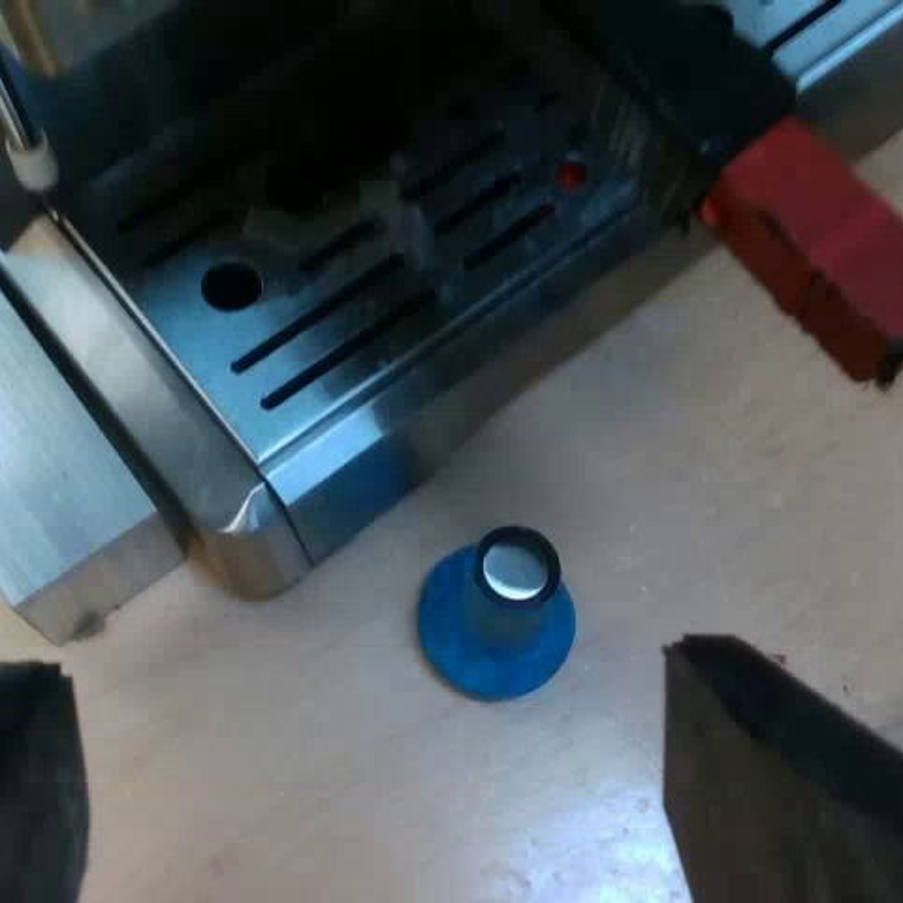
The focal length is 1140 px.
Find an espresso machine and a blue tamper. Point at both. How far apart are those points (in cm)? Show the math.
Espresso machine: pixel (292, 226), depth ~ 36.3 cm
Blue tamper: pixel (495, 616), depth ~ 31.5 cm
Difference across the image ~ 13.2 cm
Depth difference = 36.3 - 31.5 = 4.8 cm
Total distance = sqrt(difference across the image**2 + depth difference**2) = sqrt(13.2**2 + 4.8**2) = 14.0 cm
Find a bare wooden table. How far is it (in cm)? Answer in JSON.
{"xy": [706, 490], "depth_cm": 39.0}
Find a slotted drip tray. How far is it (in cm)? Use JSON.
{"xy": [367, 330], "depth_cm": 35.1}
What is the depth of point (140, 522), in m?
0.339
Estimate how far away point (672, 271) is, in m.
0.404
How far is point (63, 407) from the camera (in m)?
0.350
